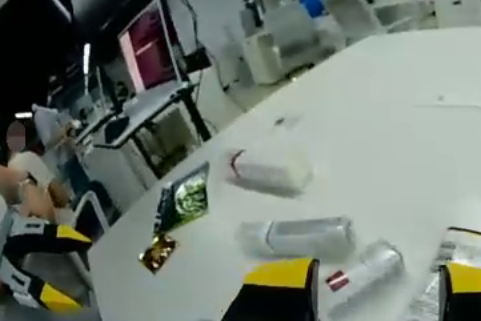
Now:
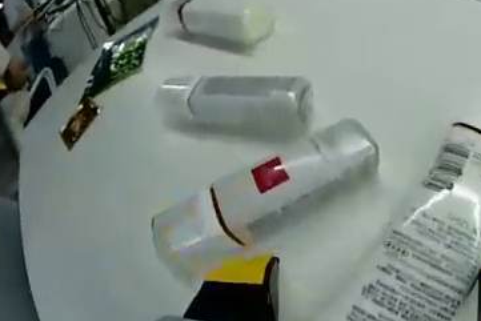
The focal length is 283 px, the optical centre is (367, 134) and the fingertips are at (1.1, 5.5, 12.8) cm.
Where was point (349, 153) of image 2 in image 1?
[384, 260]
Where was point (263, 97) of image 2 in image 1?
[321, 233]
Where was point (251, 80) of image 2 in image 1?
[309, 222]
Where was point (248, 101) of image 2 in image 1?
[311, 237]
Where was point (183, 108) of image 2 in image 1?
[262, 245]
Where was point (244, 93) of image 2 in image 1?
[307, 232]
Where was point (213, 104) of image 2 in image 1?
[286, 241]
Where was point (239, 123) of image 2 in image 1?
[307, 252]
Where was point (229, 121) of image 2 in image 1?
[300, 251]
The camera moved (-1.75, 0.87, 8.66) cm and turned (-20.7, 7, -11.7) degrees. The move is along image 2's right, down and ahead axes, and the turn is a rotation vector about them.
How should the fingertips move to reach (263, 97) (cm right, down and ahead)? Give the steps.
Match in image 1: (321, 233)
Lens distortion: too large to triangulate
Depth: about 15.4 cm
Right of the camera: about -6.0 cm
Down from the camera: about -2.1 cm
From the fingertips = (right, down, depth) - fingertips = (-6.0, -2.1, 15.4) - (1.1, 5.5, 12.8) = (-7.1, -7.6, 2.6) cm
Would closing now pinch that exact spot? no
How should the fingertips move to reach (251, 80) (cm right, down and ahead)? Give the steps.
Match in image 1: (309, 222)
Lens distortion: too large to triangulate
Depth: about 16.4 cm
Right of the camera: about -7.3 cm
Down from the camera: about -3.4 cm
From the fingertips = (right, down, depth) - fingertips = (-7.3, -3.4, 16.4) - (1.1, 5.5, 12.8) = (-8.4, -8.9, 3.6) cm
Would closing now pinch that exact spot? no
